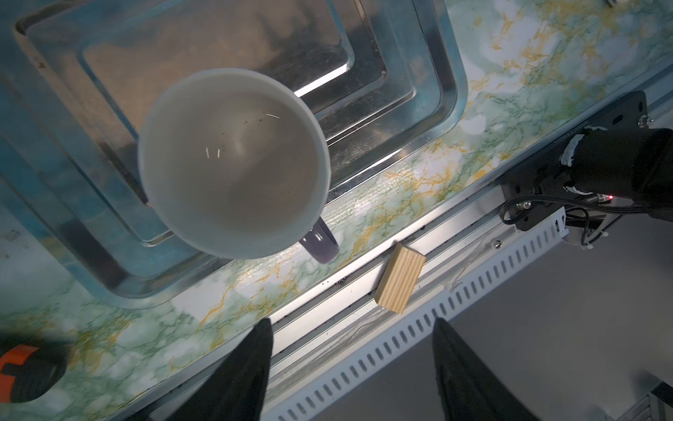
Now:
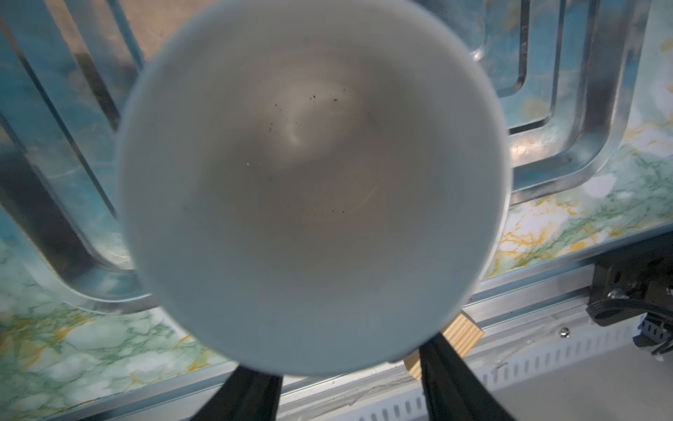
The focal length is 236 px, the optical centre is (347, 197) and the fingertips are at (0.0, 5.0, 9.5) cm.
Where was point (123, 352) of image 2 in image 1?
[159, 343]
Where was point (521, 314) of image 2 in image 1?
[459, 240]
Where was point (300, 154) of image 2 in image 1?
[249, 160]
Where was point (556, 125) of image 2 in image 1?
[422, 94]
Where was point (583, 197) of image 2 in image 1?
[466, 137]
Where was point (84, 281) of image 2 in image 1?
[124, 287]
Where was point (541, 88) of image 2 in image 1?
[400, 73]
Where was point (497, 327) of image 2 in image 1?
[443, 254]
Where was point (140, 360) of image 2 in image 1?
[173, 348]
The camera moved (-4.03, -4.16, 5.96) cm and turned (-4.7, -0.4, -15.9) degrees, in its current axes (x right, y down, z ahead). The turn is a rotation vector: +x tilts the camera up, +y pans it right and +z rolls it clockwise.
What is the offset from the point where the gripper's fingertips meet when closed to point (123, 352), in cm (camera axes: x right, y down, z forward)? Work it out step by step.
Match in image 1: (159, 343)
Lens distortion: small
Without the rotation = (159, 343) rotated by (4.7, 0.4, 15.9) degrees = (140, 264)
Shift in y = 264 − 352 = -88 px
Pixels from centre = 264 − 197 = 67 px
Depth = (focal length × move down − pixels from centre × move ahead) ÷ shift = (236 × (-4.16) − 67 × 5.96) ÷ (-88) = (-981.76 − 399.32) ÷ (-88) = -1381.08 ÷ (-88) = 15.7 cm
Right of the camera ≈ -15.0 cm
Down from the camera ≈ 9.6 cm
Offset = (right, down, depth) − fingertips = (-15.0, 9.6, 15.7) − (0.0, 5.0, 9.5) = (-15.0, 4.6, 6.2) cm
Is that point where the fingertips would close? no
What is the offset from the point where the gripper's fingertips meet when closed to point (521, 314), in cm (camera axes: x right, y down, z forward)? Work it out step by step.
Match in image 1: (459, 240)
Lens distortion: small
Without the rotation = (459, 240) rotated by (4.7, 0.4, 15.9) degrees = (446, 249)
Shift in x = 446 − 521 = -75 px
Pixels from centre = 446 − 347 = 99 px
Depth = (focal length × move right − pixels from centre × move ahead) ÷ shift = (236 × (-4.03) − 99 × 5.96) ÷ (-75) = (-951.08 − 590.04) ÷ (-75) = -1541.12 ÷ (-75) = 20.5 cm
Right of the camera ≈ 15.0 cm
Down from the camera ≈ 9.6 cm
Offset = (right, down, depth) − fingertips = (15.0, 9.6, 20.5) − (0.0, 5.0, 9.5) = (15.0, 4.6, 11.0) cm
Is that point where the fingertips would close? no
